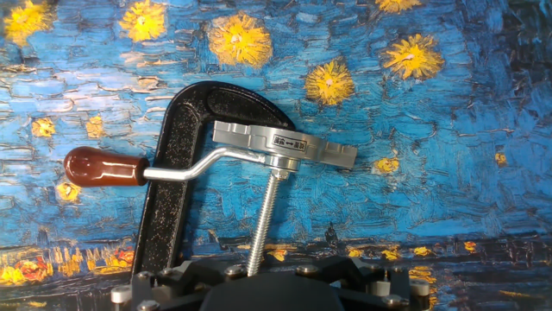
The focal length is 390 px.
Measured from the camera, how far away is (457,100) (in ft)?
1.387

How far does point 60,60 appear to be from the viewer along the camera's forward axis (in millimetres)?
418

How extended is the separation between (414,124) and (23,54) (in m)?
0.424

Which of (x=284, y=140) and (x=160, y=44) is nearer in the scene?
(x=284, y=140)

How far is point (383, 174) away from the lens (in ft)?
1.386

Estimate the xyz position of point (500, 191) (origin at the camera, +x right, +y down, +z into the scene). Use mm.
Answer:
(239, 42, 422)

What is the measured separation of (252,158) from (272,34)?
144 mm

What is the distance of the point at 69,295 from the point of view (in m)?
0.419

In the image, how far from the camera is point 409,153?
42.3cm

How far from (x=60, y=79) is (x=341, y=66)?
0.985 feet

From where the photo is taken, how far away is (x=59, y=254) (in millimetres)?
419

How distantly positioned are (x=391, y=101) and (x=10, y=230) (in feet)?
1.414

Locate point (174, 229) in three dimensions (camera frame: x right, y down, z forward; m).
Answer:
(-0.108, 0.081, 0.408)

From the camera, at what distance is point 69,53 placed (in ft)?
1.371

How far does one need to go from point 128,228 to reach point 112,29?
21.3 cm

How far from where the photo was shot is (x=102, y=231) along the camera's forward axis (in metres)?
0.419

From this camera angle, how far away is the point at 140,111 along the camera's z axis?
0.419m

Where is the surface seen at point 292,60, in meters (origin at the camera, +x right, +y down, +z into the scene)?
(0.015, -0.099, 0.422)

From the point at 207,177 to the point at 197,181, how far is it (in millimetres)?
12

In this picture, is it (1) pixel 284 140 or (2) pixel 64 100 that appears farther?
(2) pixel 64 100
